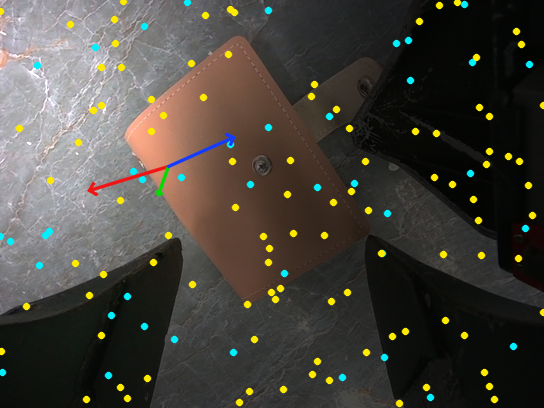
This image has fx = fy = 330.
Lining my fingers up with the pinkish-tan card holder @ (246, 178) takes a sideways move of 12 millimeters to the left.
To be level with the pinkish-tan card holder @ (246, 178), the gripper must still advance 26 millimeters.
